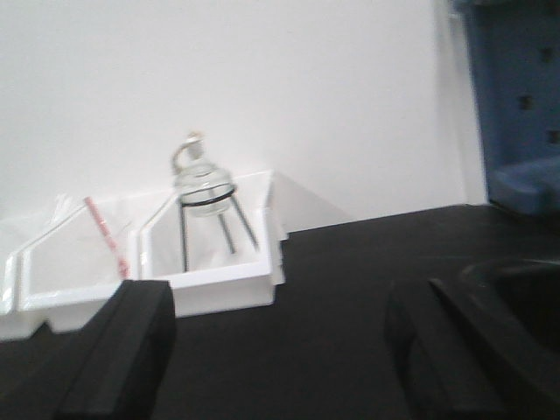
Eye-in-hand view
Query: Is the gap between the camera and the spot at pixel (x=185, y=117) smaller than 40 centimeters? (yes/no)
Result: No
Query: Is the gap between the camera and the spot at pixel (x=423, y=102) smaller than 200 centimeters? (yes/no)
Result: Yes
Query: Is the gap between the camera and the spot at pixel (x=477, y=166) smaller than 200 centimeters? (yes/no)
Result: Yes
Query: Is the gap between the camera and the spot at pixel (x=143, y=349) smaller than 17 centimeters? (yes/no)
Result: Yes
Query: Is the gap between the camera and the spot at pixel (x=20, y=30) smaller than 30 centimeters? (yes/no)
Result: No
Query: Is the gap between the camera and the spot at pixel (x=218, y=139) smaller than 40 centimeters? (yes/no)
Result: No
